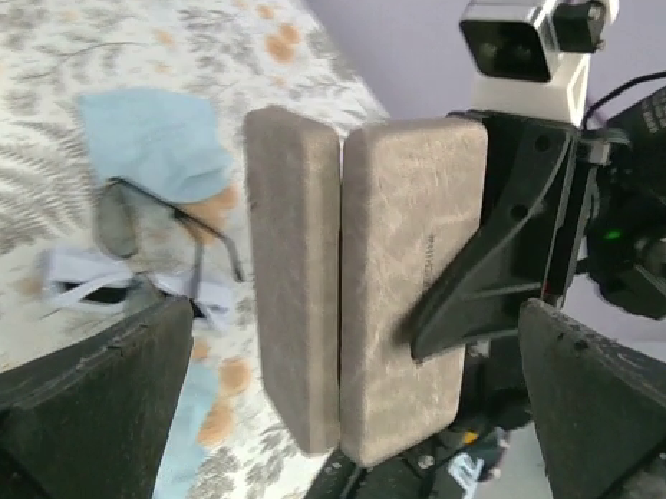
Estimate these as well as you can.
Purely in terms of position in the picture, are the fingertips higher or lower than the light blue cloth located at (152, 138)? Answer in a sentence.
The fingertips are lower in the picture.

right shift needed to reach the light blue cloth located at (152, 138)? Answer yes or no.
no

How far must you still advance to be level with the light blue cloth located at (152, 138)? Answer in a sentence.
Measured along the approach axis, the fingertips are short of the light blue cloth located at (152, 138) by 0.314 metres.

